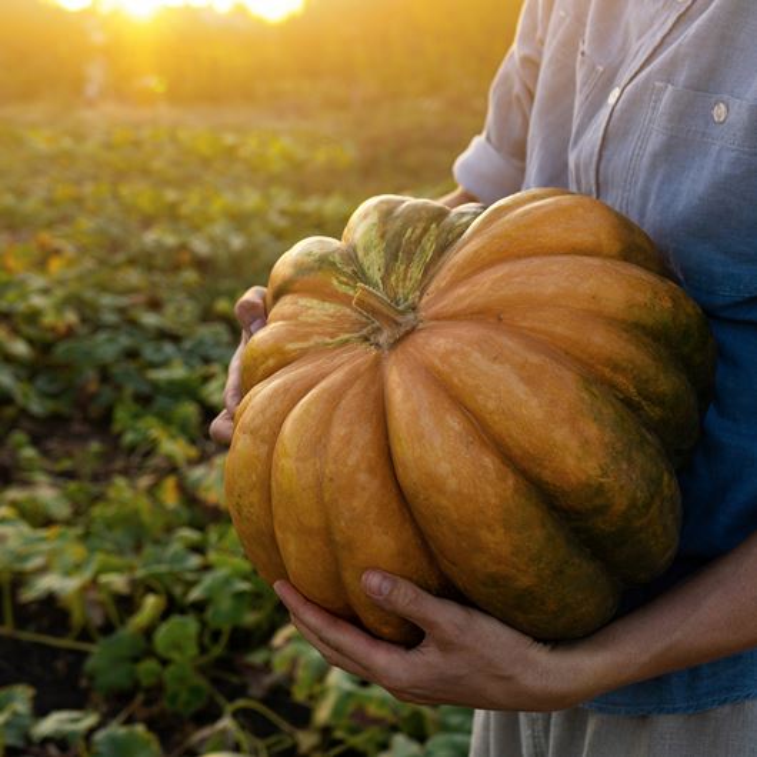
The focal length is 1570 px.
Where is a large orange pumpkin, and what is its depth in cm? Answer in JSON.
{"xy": [470, 412], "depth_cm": 101.5}
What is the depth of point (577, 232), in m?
1.07
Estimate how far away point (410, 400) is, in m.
1.02
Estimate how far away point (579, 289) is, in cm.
103.8
